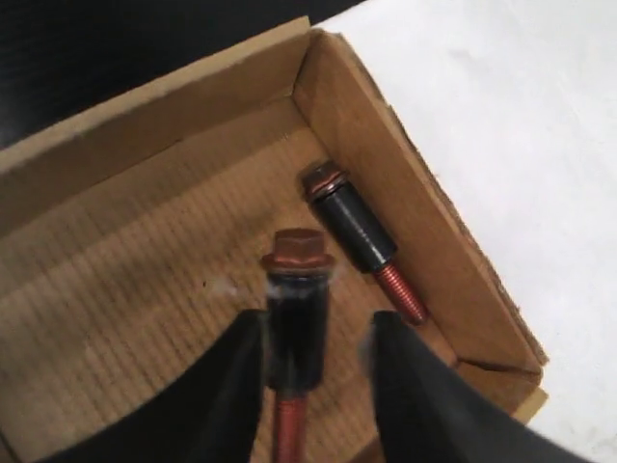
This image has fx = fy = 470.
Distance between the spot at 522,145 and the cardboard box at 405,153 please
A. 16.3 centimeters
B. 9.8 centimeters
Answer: B. 9.8 centimeters
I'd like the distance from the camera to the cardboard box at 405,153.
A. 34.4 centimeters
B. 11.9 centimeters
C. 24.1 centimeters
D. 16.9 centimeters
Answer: D. 16.9 centimeters
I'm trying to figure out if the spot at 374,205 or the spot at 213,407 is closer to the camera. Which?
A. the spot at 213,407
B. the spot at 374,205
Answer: A. the spot at 213,407
